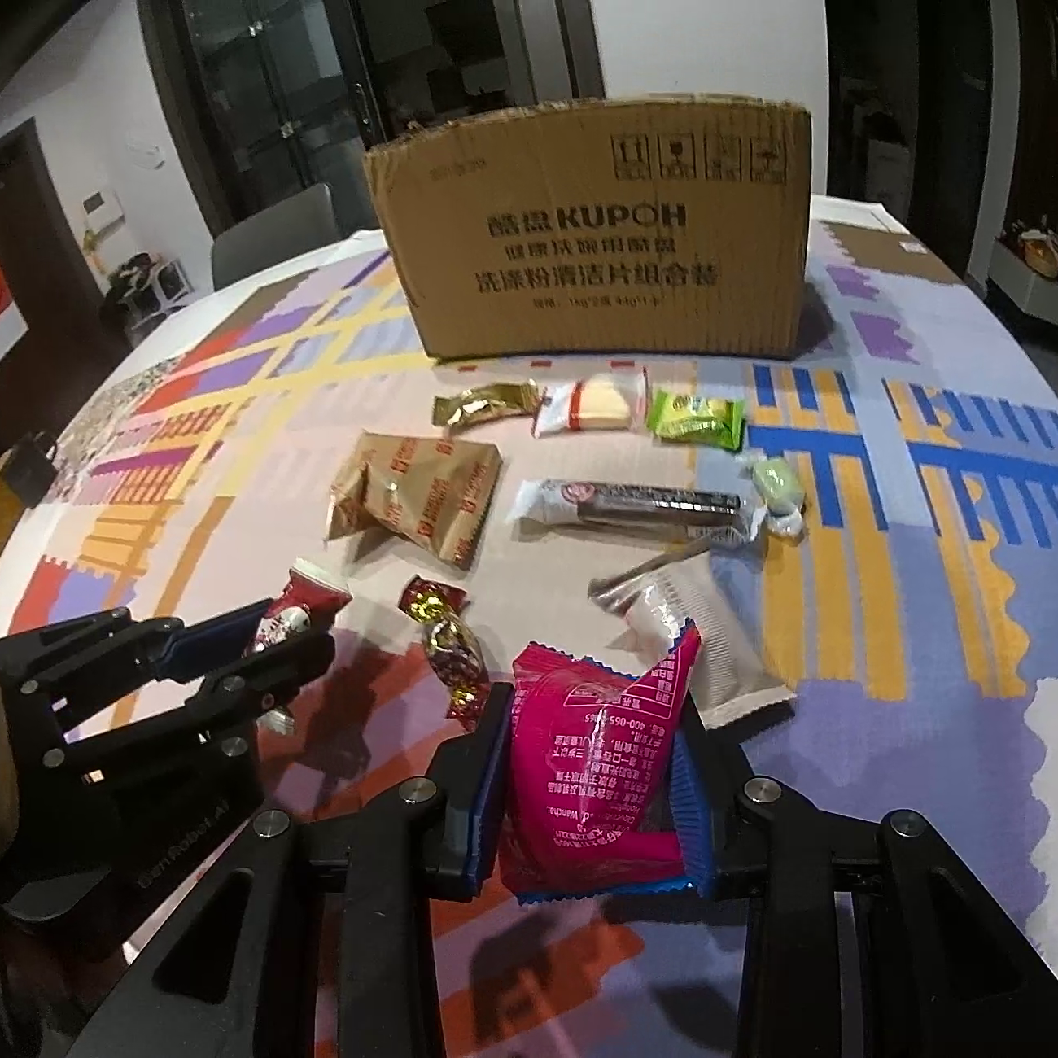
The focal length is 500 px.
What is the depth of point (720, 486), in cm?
21.3
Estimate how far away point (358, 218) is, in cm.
137.0
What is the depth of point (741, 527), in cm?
18.6
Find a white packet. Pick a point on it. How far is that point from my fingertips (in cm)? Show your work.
Where the fingertips would meet: at (591, 699), depth ≈ 12.9 cm
White packet: at (601, 402), depth ≈ 24.1 cm
Ahead = object depth − fingertip depth = 24.1 − 12.9 = 11.2 cm
Right of the fingertips ≈ 0.5 cm
Down from the fingertips ≈ -11.5 cm
Straight-line distance = √(ahead² + right² + down²) = √(11.2² + 0.5² + (-11.5)²) = 16.1 cm
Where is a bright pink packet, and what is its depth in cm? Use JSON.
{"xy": [591, 732], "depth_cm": 9.1}
